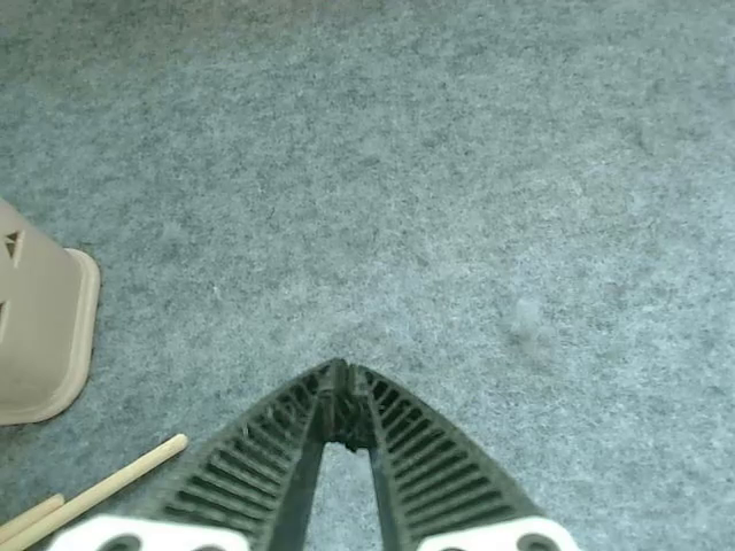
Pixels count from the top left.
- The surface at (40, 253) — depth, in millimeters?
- It's 187 mm away.
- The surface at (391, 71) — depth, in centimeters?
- Estimated at 25.7 cm.
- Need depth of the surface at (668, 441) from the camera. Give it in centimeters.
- Depth: 17.4 cm.
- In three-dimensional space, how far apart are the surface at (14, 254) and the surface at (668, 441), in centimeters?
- Just about 22.7 cm.
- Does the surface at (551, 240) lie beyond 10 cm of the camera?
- yep
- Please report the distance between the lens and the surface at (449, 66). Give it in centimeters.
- Close to 25.6 cm.
